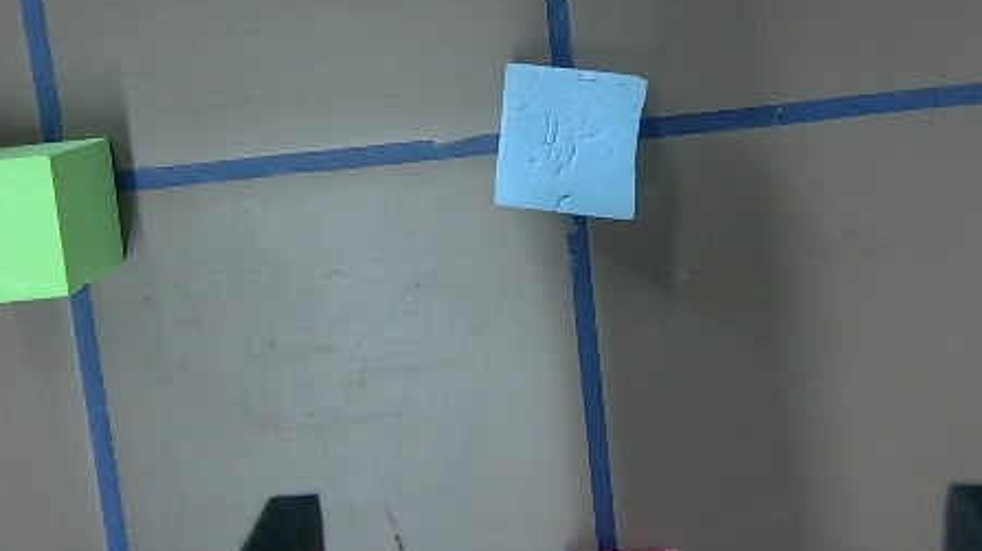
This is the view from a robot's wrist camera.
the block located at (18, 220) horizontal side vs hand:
Left.
